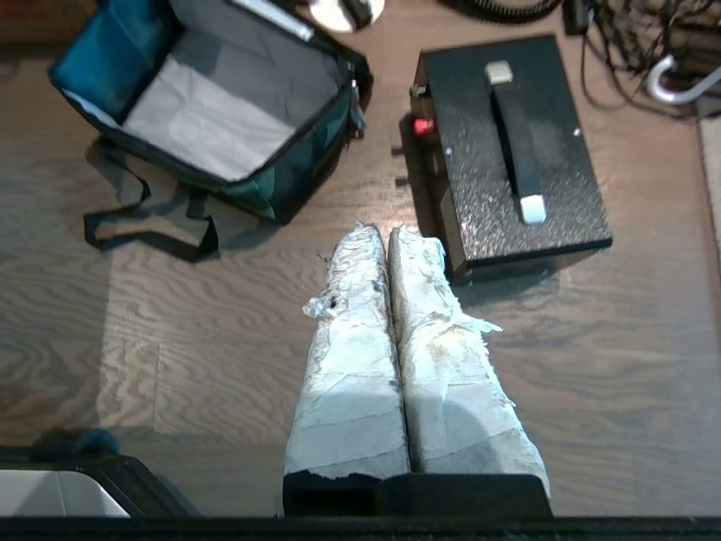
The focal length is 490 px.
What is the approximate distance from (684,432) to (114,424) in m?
0.732

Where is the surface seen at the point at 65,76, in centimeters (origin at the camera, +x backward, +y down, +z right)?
(-53.9, -22.6, -34.4)

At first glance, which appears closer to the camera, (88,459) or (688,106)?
(88,459)

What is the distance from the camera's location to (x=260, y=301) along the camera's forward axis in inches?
25.20

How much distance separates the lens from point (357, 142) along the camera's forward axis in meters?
0.691

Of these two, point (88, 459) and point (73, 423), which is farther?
point (73, 423)

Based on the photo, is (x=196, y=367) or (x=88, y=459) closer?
(x=88, y=459)

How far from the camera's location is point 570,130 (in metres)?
0.537

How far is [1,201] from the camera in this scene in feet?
2.175

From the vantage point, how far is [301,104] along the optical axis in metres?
0.666

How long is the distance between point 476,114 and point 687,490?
0.533 meters

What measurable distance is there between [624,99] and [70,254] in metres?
0.822

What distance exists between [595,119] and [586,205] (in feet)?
0.832

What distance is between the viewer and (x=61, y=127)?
2.255 ft

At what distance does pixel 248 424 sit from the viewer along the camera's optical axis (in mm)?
608

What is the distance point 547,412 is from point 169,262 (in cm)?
53.9

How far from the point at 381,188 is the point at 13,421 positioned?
58.0cm

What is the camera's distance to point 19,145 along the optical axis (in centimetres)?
68.1

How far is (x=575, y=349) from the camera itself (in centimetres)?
63.2

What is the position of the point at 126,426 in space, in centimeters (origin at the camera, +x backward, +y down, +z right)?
(-60.4, 20.2, -30.5)

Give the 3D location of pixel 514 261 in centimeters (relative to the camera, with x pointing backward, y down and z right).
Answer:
(-51.8, -0.9, 16.3)
